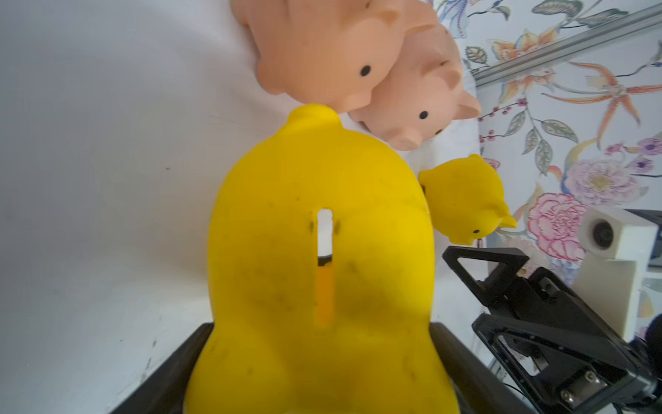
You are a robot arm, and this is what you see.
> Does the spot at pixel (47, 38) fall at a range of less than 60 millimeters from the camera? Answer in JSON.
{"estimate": false}
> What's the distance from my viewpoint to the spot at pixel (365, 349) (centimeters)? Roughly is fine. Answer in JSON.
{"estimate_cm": 8}
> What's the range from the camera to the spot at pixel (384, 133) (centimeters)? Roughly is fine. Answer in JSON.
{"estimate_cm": 25}
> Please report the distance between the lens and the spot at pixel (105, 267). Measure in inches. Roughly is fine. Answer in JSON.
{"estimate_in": 5}
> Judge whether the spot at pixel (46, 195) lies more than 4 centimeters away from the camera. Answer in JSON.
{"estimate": true}
